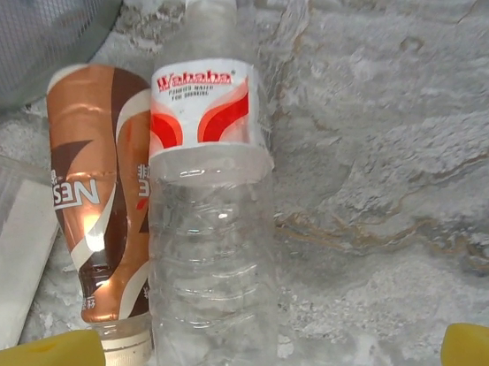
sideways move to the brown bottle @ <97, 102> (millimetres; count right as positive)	-89
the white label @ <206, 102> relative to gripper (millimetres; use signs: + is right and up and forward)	-31, 49, 106
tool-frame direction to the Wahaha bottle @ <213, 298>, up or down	down
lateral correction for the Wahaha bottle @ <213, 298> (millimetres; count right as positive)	-28
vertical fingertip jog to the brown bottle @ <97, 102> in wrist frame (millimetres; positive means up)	48
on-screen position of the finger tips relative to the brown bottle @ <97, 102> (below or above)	below
